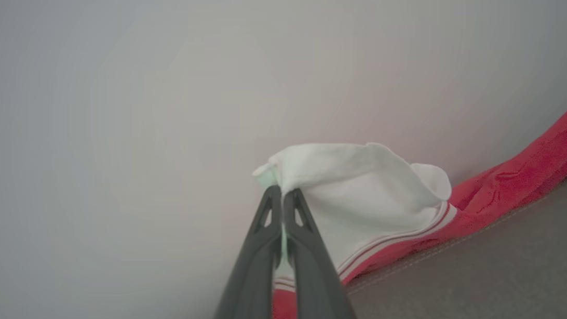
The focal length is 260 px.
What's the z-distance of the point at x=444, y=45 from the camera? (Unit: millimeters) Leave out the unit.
246
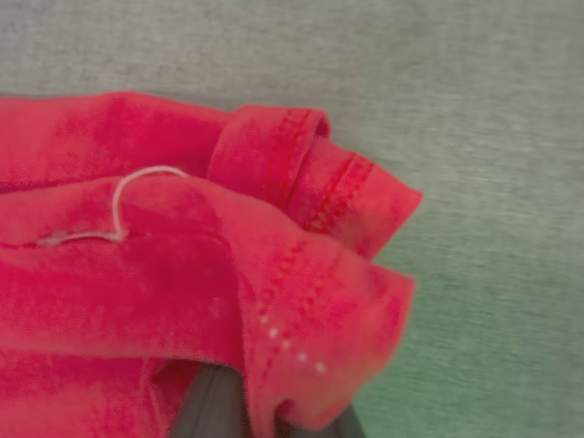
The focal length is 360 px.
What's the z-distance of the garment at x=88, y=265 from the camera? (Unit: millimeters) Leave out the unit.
94
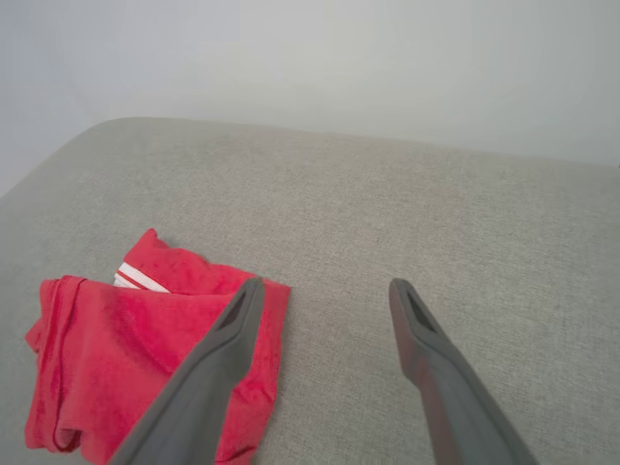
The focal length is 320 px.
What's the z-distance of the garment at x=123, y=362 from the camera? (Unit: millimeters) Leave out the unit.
217
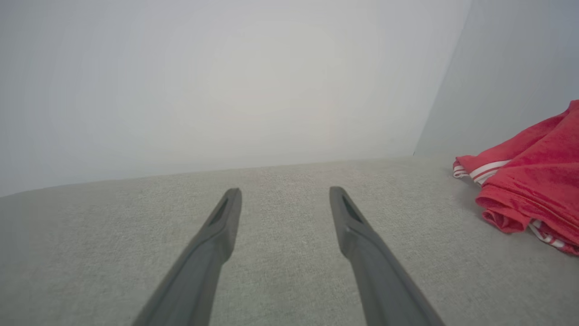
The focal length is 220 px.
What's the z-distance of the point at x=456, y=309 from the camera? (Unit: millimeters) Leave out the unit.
165
